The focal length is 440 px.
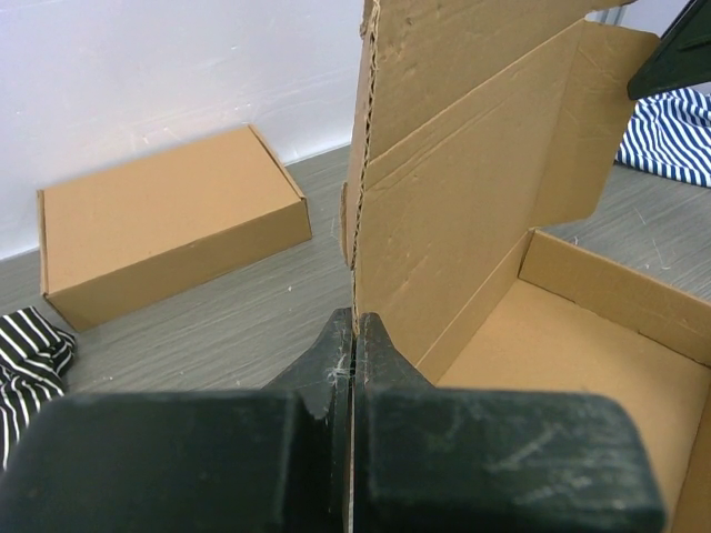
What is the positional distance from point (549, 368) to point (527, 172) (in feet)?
0.56

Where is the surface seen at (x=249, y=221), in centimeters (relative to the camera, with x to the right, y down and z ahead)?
(-10.8, -4.8, 44.2)

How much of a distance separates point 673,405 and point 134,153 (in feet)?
2.00

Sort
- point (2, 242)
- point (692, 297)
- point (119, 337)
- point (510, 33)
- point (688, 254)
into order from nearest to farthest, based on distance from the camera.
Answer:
point (510, 33) → point (692, 297) → point (119, 337) → point (688, 254) → point (2, 242)

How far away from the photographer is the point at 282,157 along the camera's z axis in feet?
2.04

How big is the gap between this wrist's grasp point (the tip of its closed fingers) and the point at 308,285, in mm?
309

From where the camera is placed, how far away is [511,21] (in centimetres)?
19.5

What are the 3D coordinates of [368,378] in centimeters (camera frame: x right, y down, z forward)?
(0.2, 2.2, 8.8)

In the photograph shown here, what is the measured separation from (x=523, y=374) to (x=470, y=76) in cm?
27.1

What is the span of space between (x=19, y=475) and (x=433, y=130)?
0.17 metres

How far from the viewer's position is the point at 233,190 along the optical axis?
0.47 meters

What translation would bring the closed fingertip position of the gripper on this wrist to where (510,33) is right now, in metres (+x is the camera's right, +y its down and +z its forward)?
(0.073, -0.125, 0.049)

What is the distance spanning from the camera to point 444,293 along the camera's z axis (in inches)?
10.97

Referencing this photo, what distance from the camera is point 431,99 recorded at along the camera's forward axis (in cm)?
16.1

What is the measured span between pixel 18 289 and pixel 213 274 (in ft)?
0.75

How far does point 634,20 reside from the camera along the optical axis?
0.70 meters

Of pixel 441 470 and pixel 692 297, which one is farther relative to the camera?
pixel 692 297

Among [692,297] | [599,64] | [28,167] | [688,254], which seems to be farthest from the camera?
[28,167]

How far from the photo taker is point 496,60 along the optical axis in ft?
0.64

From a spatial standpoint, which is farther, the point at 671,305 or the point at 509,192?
the point at 671,305

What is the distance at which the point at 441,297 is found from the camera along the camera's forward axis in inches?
10.81

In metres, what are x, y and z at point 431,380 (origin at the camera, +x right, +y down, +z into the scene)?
(0.060, 0.089, 0.347)

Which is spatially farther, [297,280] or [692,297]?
[297,280]

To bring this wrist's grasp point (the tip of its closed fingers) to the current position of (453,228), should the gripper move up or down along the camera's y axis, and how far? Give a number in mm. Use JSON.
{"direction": "up", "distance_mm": 39}

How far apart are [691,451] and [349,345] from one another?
1.145 feet

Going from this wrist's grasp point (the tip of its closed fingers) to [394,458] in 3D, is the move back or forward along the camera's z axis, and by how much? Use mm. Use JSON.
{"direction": "back", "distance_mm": 117}

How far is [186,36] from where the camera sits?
47.4 cm
